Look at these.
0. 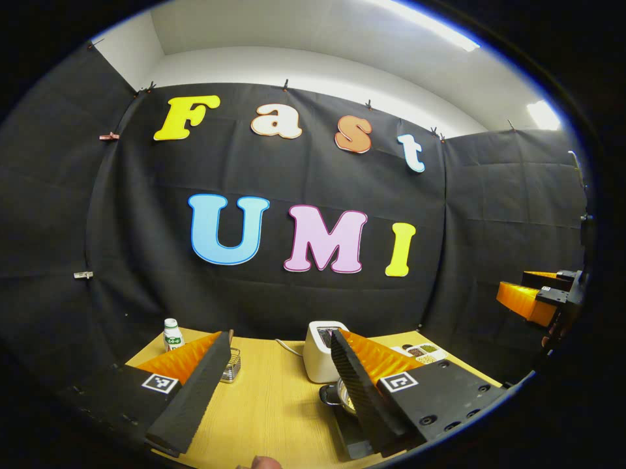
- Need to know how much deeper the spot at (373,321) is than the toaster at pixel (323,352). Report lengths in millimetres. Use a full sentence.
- The additional distance from the camera to the spot at (373,321), beyond the toaster at pixel (323,352), is 516 millimeters.
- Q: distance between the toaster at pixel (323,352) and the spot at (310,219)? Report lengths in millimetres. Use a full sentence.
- The toaster at pixel (323,352) and the spot at (310,219) are 599 millimeters apart.
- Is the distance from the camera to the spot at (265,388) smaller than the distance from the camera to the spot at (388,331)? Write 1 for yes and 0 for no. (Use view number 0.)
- 1
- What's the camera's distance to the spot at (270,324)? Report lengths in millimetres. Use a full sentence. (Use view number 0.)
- The camera sees the spot at (270,324) at a depth of 858 millimeters.
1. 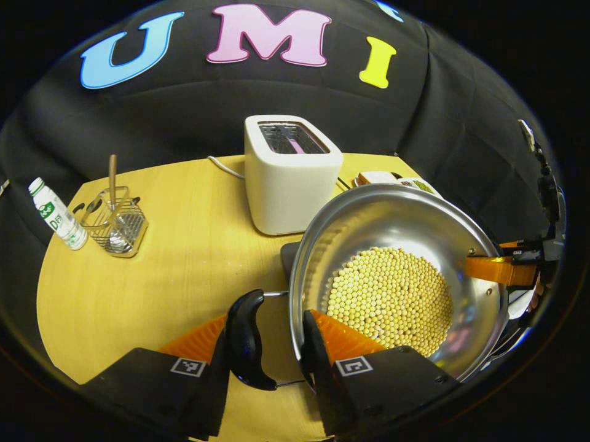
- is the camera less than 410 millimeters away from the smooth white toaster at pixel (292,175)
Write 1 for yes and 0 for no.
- 1
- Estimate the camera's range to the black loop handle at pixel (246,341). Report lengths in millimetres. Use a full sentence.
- The black loop handle at pixel (246,341) appears at a camera distance of 94 millimeters.
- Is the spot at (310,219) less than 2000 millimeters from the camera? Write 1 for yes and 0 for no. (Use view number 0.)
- 1
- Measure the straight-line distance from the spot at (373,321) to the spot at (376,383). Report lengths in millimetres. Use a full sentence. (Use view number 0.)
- Between the spot at (373,321) and the spot at (376,383), the distance is 1078 millimeters.
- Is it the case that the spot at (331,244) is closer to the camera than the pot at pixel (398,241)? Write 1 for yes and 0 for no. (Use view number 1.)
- 1
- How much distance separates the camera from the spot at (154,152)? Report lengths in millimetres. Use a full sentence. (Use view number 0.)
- The distance from the camera to the spot at (154,152) is 685 millimeters.
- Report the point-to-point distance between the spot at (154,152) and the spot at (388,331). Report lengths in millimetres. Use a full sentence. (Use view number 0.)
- A straight line from the spot at (154,152) to the spot at (388,331) would be 1592 millimeters long.
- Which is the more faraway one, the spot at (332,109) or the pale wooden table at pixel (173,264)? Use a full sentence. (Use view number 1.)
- Between the pale wooden table at pixel (173,264) and the spot at (332,109), the one that lies farther from the camera is the spot at (332,109).
